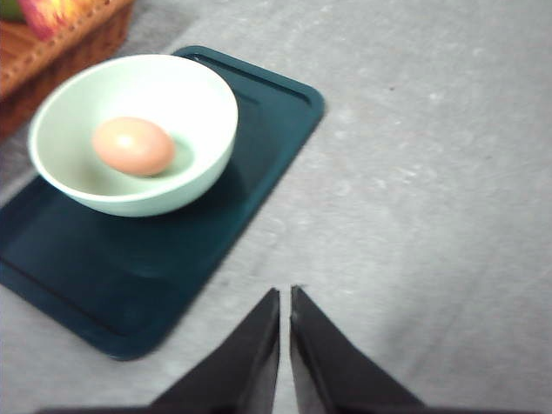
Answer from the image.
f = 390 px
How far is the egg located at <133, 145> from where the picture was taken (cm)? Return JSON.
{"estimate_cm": 27.4}
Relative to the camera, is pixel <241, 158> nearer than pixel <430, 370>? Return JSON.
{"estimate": false}
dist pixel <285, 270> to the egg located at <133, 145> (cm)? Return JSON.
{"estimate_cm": 13.6}
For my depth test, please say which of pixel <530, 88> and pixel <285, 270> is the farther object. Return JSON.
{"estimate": "pixel <530, 88>"}
